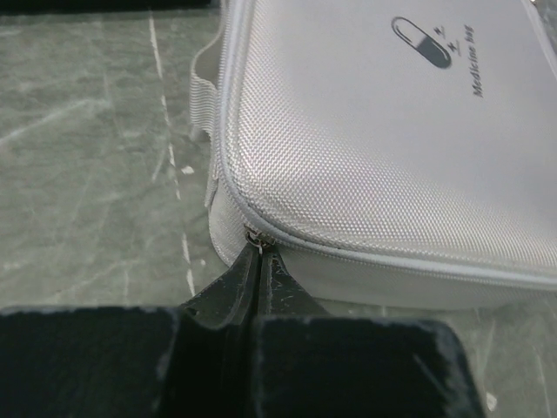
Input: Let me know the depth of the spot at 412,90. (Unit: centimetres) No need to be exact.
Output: I'd estimate 17 cm.
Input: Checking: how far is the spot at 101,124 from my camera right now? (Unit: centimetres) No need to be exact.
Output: I'd estimate 21 cm.
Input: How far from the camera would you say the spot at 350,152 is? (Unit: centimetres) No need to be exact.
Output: Somewhere near 14 cm.
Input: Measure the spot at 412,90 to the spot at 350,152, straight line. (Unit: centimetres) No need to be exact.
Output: Roughly 6 cm in a straight line.
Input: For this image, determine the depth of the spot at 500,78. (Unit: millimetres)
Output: I'd say 196 mm.
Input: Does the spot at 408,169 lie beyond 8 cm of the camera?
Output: Yes
